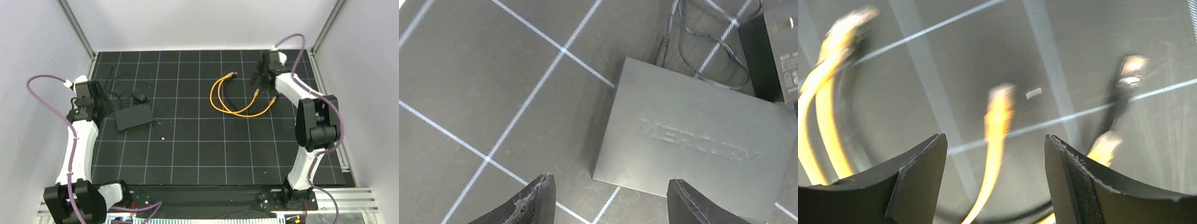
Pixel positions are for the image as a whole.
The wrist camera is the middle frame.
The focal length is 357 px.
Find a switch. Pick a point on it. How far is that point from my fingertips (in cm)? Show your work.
Where the fingertips would meet: pixel (610, 185), depth ~ 14.9 cm
Switch: pixel (690, 136), depth ~ 29.2 cm
Forward = object depth - fingertip depth = 29.2 - 14.9 = 14.3 cm
Right of the fingertips ~ 6.2 cm
Down from the fingertips ~ -2.3 cm
Straight-line distance = sqrt(forward**2 + right**2 + down**2) = sqrt(14.3**2 + 6.2**2 + (-2.3)**2) = 15.8 cm
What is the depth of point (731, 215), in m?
0.100
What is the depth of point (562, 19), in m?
0.287
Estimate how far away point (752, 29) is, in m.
0.288
